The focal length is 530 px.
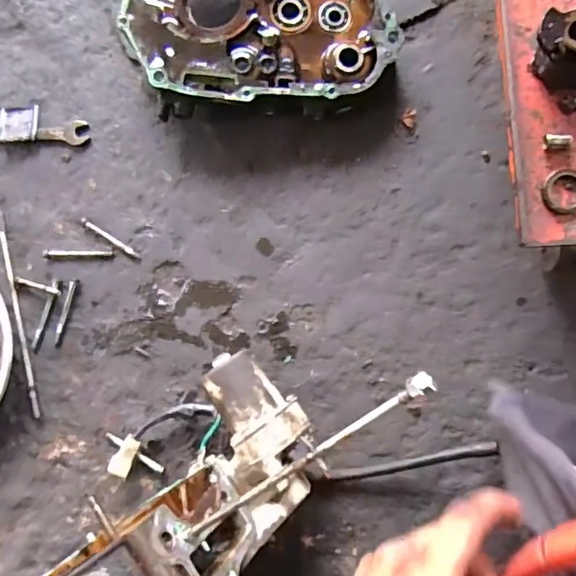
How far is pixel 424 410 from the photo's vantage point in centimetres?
48.0

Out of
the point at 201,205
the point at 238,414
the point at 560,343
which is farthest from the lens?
the point at 201,205

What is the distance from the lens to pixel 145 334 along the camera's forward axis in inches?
20.25

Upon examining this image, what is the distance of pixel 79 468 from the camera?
516mm

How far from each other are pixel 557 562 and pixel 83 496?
16.25 inches

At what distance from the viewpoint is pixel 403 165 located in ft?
1.643

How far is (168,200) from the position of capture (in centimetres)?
52.8

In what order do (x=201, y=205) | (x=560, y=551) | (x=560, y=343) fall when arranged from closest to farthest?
(x=560, y=551)
(x=560, y=343)
(x=201, y=205)

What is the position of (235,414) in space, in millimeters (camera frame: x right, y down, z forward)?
(-41, 99, 426)

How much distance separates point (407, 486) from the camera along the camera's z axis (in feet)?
1.539

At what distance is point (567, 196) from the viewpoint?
318 mm

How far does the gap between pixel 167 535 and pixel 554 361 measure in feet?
1.158

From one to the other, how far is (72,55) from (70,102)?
1.94 inches

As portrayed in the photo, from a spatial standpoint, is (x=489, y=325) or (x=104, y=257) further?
(x=104, y=257)

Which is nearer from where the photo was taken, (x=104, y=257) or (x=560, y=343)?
(x=560, y=343)

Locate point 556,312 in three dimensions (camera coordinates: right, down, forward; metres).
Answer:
(0.244, 0.022, 0.473)

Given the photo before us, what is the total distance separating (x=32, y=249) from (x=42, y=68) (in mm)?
190

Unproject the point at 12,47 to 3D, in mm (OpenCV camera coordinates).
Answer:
(-289, -254, 564)

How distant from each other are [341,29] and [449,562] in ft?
1.458

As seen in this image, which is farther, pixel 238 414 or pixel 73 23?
pixel 73 23

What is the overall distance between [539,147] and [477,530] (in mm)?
224

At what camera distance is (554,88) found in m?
0.324

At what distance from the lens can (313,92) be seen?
0.467m
